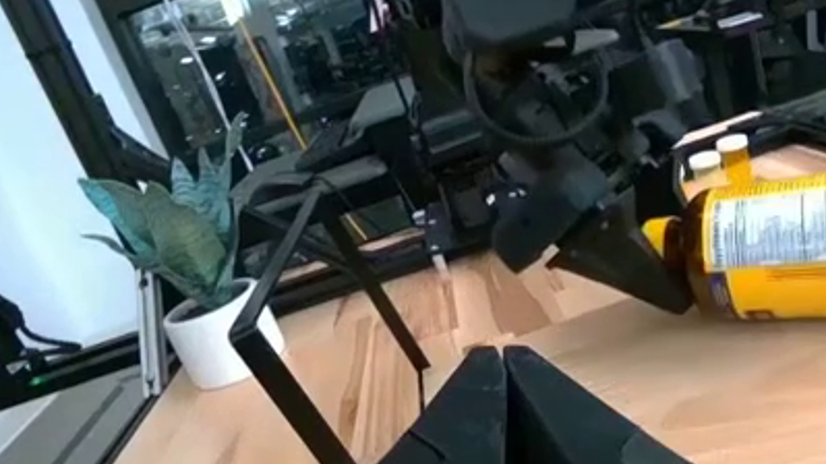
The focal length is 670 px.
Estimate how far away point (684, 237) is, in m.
0.366
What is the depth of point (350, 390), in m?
0.547
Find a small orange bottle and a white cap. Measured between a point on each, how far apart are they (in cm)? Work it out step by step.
Small orange bottle: at (808, 247), depth ~ 32.0 cm
White cap: at (729, 143), depth ~ 62.4 cm
Difference across the image ~ 13.4 cm
Depth difference = 62.4 - 32.0 = 30.4 cm
Total distance = sqrt(difference across the image**2 + depth difference**2) = sqrt(13.4**2 + 30.4**2) = 33.2 cm
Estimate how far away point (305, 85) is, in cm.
354.6
